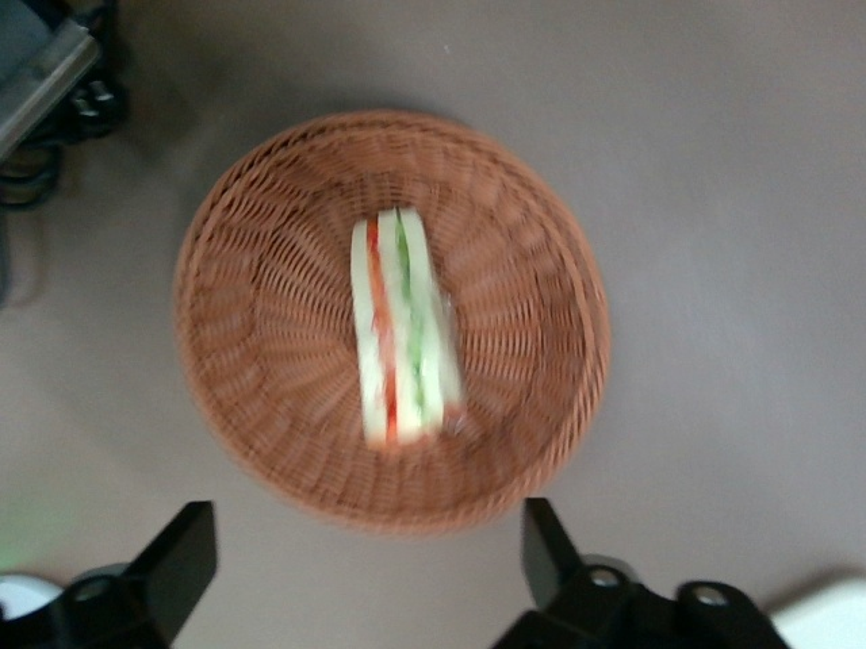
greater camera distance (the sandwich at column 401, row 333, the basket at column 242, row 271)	the basket
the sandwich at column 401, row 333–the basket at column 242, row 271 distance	13.6 cm
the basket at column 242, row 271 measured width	29.0 cm
